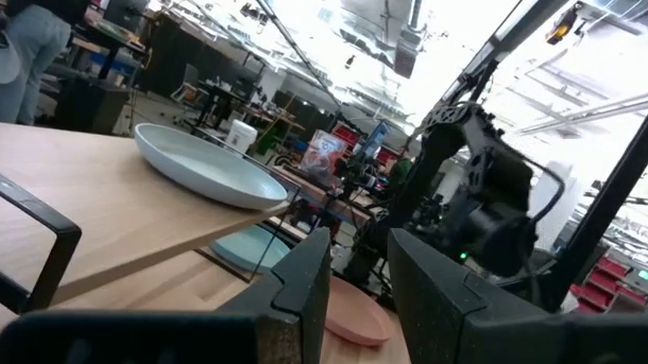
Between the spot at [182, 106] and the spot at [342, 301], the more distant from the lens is the spot at [182, 106].
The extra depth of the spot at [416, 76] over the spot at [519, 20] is 2.53 m.
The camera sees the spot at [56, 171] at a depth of 0.26 m.
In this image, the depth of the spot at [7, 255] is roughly 0.16 m.
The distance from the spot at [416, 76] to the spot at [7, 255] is 4.82 m.
